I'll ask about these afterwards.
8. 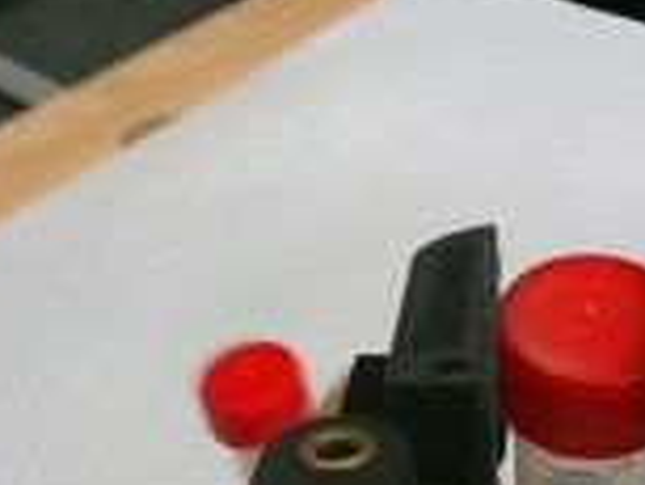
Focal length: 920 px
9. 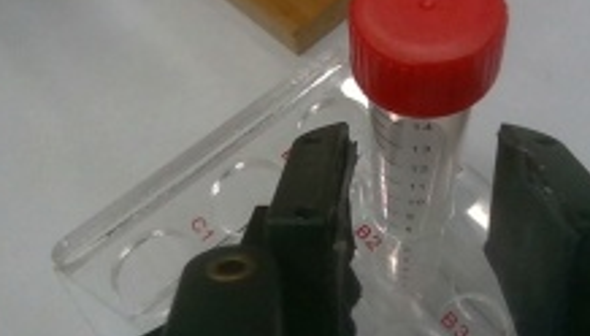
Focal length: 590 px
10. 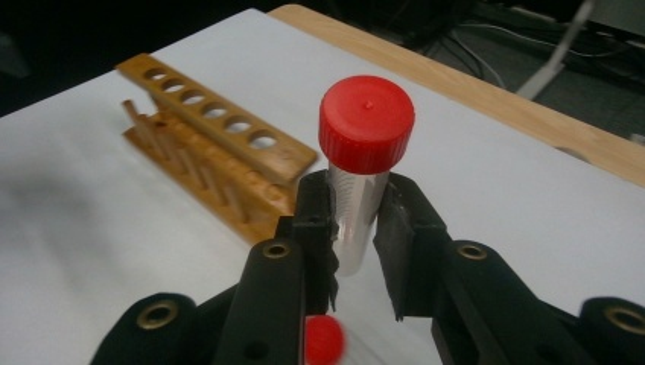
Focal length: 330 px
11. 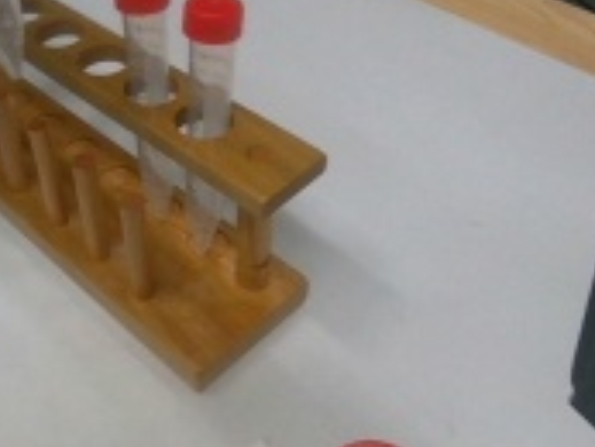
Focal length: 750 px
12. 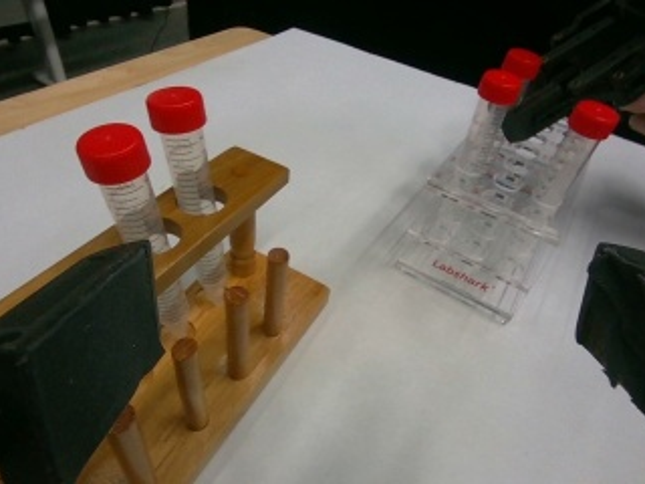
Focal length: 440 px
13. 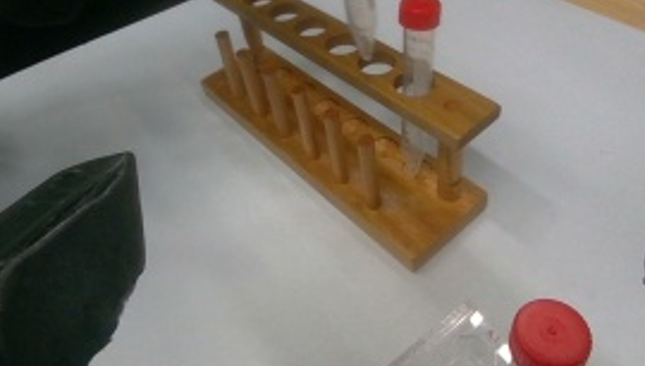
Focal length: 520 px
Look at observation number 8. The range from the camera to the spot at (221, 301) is 40.2 centimeters.
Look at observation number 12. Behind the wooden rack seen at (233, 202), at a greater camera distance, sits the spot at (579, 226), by 16.1 centimeters.
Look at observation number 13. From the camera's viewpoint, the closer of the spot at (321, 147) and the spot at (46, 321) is the spot at (46, 321).
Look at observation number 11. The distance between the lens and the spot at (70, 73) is 30.0 centimeters.
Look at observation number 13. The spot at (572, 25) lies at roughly 44.1 centimeters from the camera.
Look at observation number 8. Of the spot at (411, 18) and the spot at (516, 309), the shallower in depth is the spot at (516, 309).
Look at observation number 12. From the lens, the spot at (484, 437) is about 21.7 centimeters away.
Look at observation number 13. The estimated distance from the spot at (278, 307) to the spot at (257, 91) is 15.3 centimeters.
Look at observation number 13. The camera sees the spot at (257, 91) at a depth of 36.9 centimeters.
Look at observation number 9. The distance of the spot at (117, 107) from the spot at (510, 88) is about 14.9 centimeters.
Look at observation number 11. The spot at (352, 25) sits 49.4 centimeters from the camera.
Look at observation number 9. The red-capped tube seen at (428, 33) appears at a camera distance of 7.1 centimeters.
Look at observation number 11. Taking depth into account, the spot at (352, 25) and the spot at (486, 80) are 9.1 centimeters apart.
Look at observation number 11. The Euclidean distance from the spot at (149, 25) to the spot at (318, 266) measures 13.9 centimeters.
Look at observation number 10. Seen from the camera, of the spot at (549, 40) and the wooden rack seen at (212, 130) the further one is the spot at (549, 40).
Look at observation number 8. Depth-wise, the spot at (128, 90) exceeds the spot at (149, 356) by 20.1 centimeters.
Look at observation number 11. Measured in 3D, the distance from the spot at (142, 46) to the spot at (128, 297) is 10.5 centimeters.
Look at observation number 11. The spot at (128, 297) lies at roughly 31.2 centimeters from the camera.
